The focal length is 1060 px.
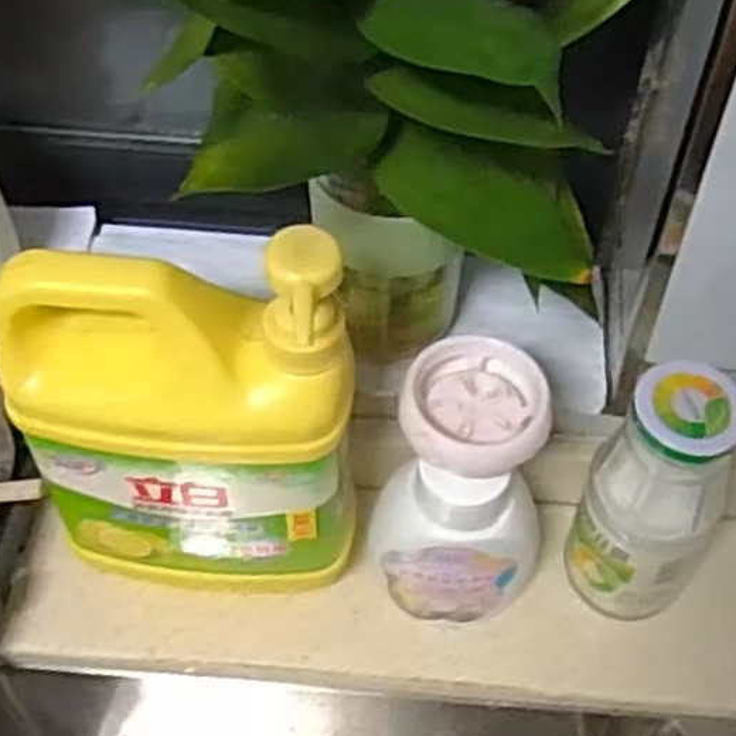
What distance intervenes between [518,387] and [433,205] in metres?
0.104

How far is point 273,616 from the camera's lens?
0.578m

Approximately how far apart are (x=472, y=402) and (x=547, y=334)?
0.447 feet

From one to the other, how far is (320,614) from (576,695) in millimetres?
143

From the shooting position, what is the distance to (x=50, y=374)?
441mm

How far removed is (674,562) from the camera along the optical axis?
20.10 inches

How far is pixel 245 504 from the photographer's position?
1.581ft

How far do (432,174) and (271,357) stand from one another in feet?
0.324

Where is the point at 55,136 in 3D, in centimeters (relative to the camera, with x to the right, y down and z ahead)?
(-19.9, -14.8, 67.7)

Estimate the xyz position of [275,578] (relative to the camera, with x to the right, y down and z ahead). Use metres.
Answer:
(-0.047, 0.106, 0.545)

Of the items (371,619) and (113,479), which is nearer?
(113,479)

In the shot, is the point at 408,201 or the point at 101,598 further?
the point at 101,598

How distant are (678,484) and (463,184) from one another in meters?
0.192

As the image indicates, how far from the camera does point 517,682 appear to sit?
565mm

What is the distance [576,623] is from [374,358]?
0.603 ft

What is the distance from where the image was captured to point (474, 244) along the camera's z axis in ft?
1.317

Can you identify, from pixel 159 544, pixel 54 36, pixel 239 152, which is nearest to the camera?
pixel 239 152

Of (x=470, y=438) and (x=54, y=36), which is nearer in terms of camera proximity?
(x=470, y=438)

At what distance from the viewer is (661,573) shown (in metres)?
0.517

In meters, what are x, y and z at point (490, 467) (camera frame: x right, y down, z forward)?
(0.052, 0.042, 0.445)

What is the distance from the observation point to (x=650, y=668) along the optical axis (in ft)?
1.934

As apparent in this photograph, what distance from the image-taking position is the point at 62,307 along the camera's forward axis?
0.426 metres

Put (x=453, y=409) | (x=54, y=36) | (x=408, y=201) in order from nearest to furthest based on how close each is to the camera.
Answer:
(x=408, y=201), (x=453, y=409), (x=54, y=36)
